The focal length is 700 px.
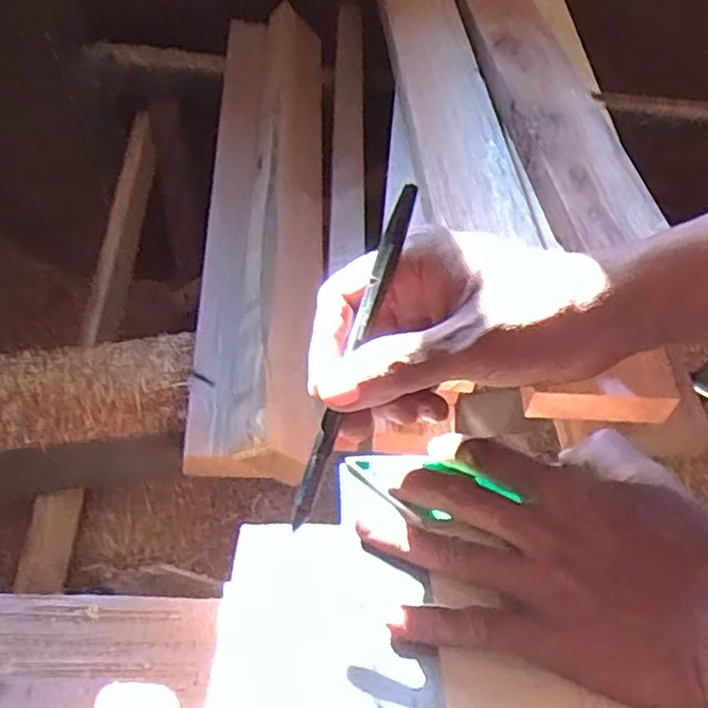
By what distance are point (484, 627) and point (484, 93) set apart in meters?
0.510

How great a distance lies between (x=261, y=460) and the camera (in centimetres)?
55.4

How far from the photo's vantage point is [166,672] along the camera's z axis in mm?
418

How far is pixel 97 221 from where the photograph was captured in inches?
53.29

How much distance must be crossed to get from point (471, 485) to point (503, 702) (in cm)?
9.0

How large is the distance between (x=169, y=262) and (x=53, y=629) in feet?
3.184

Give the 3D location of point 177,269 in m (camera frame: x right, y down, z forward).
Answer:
(-0.340, -0.163, 1.354)

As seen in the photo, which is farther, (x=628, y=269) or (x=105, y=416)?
(x=105, y=416)

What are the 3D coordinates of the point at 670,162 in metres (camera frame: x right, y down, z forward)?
(0.564, -0.340, 1.252)

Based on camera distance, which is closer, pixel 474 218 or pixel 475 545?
pixel 475 545

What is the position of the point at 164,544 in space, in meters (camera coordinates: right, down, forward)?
(-0.208, 0.209, 0.774)

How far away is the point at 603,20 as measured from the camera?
0.994 m

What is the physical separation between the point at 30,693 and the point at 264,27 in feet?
2.962

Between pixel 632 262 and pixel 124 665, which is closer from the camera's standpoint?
pixel 632 262

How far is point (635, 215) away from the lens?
1.788 feet

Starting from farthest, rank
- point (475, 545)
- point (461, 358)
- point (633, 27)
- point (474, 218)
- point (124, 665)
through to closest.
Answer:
1. point (633, 27)
2. point (474, 218)
3. point (124, 665)
4. point (475, 545)
5. point (461, 358)

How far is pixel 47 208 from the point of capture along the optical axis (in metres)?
1.298

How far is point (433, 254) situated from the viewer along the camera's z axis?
28.3 cm

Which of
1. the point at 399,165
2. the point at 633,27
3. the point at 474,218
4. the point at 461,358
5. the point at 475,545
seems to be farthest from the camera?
the point at 633,27

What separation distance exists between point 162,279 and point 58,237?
0.732 feet

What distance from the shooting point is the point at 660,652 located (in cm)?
27.1

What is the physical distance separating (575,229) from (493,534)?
0.306 meters

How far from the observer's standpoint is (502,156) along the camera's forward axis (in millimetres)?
591
